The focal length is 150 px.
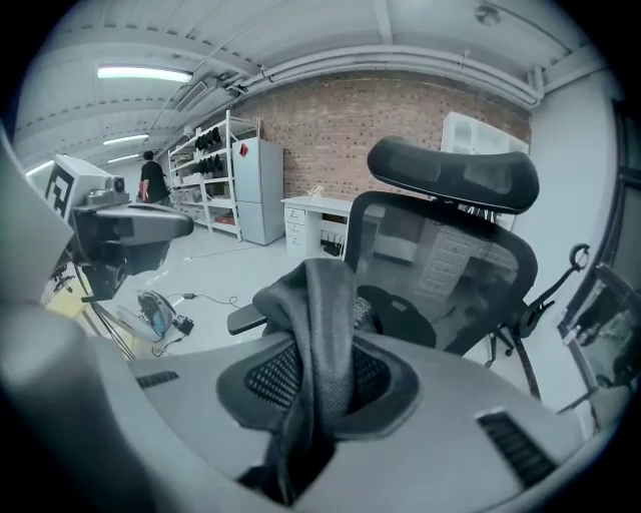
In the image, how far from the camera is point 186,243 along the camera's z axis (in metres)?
2.090

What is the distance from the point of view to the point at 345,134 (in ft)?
5.182

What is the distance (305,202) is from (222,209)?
2.178 m

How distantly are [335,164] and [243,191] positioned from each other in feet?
4.232

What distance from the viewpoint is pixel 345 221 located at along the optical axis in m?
2.055

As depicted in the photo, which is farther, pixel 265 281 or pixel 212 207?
pixel 212 207

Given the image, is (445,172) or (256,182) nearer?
(445,172)

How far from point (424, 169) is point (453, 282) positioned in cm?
27.0

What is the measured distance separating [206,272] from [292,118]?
234.3 centimetres

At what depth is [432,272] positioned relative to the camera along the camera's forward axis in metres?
0.331

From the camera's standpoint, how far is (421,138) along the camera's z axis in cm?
125.7

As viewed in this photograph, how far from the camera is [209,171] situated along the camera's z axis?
192.6 cm

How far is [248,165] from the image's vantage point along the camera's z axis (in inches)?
65.61

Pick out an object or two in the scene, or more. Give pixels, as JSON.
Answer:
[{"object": "person", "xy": [152, 180]}, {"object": "dark grey strap", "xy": [314, 311]}]

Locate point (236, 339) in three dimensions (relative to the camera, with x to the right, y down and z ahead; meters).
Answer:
(-0.604, 0.616, 0.929)

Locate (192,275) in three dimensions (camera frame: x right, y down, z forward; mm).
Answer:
(-1501, 245, 1462)

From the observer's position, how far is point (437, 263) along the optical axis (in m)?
0.321

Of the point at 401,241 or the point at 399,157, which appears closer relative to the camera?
the point at 399,157
